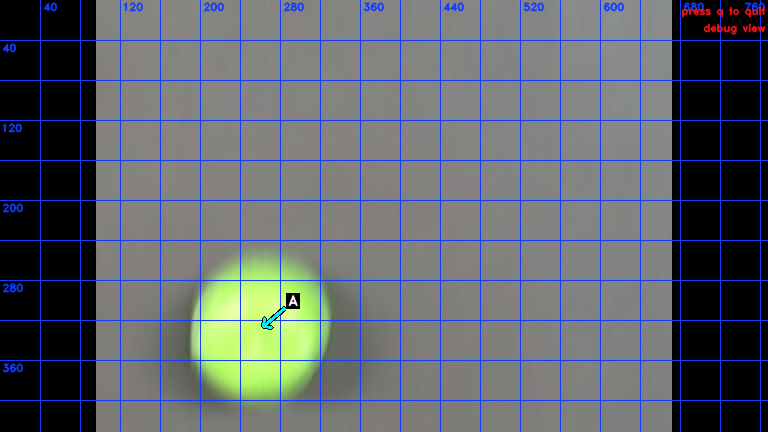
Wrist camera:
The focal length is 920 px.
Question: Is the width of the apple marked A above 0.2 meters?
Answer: No

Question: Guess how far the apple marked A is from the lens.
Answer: 0.456 meters

